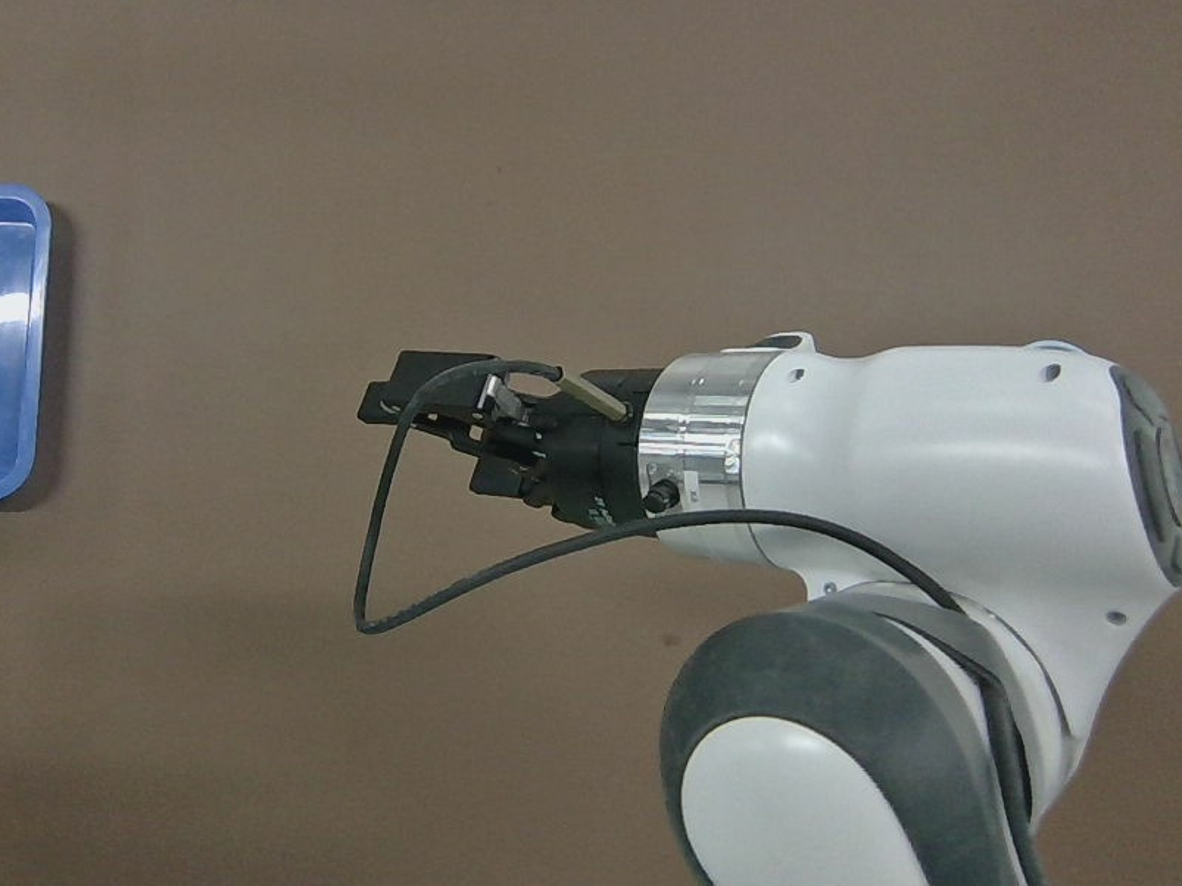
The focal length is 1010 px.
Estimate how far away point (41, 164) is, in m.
0.896
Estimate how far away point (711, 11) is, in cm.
93.3
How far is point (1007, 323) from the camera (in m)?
0.891
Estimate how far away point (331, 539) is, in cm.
86.1
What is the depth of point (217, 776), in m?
0.824
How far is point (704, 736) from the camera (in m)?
0.296
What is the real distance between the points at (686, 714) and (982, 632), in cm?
10.4
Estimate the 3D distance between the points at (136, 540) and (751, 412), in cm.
63.2
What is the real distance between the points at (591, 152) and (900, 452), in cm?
61.4
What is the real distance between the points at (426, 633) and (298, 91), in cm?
49.5
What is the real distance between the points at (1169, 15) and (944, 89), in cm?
22.4
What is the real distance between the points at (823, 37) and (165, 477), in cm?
71.0
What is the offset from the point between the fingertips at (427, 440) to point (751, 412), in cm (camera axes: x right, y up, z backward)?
13.6, 2.5, 17.0
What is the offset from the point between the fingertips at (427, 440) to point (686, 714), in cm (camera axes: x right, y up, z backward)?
9.6, -6.3, 24.8
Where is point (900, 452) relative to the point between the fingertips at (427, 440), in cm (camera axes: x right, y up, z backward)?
17.4, 1.4, 21.6
